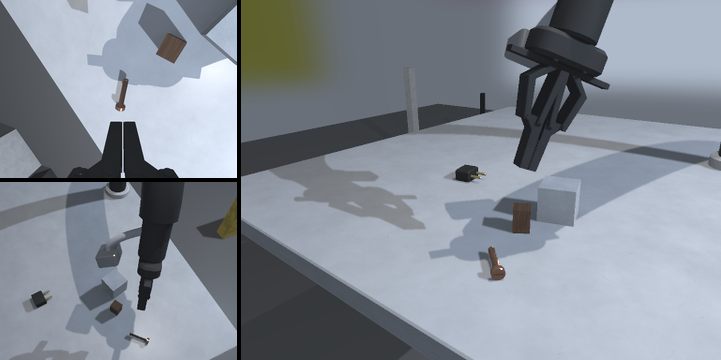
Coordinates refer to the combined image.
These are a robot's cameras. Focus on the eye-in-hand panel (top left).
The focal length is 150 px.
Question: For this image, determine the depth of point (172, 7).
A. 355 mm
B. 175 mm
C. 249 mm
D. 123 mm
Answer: B. 175 mm

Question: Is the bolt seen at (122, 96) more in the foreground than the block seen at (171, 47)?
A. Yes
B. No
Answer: B. No

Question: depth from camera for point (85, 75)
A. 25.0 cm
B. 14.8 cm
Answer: A. 25.0 cm

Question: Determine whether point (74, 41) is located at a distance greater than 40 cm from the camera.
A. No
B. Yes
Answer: A. No

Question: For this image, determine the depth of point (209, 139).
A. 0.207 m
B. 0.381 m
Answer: A. 0.207 m

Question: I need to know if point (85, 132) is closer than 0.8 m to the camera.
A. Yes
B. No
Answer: B. No

